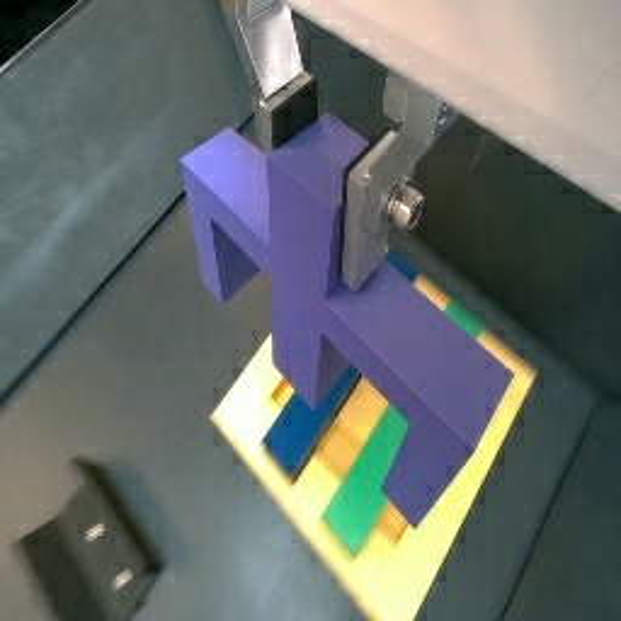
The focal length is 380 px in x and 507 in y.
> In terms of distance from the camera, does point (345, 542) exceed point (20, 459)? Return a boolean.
False
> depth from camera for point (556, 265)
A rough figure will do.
About 0.38 m
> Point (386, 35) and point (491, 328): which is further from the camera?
Point (491, 328)
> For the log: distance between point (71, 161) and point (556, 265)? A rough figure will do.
About 0.57 m
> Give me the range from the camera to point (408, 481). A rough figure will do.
About 0.16 m
